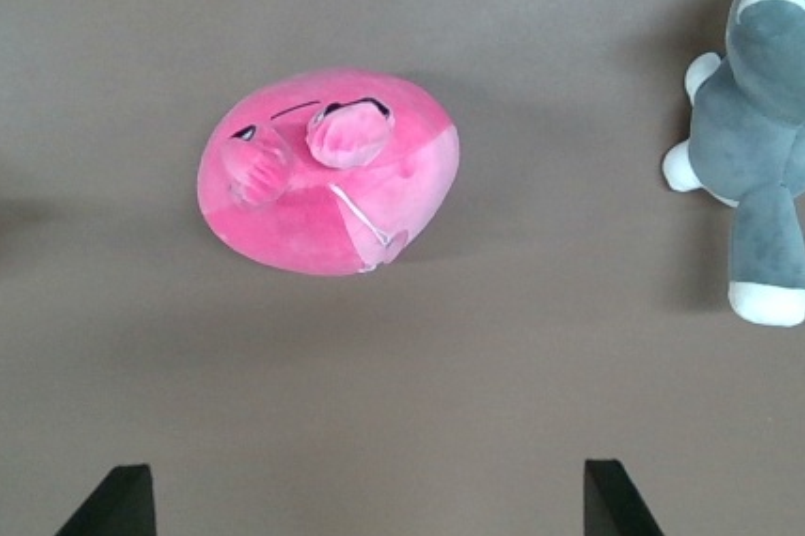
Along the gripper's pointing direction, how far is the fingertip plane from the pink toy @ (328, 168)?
Around 29.7 cm
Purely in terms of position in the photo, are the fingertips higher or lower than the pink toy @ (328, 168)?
Lower
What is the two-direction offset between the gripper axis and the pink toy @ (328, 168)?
4.2 cm left, 5.2 cm up
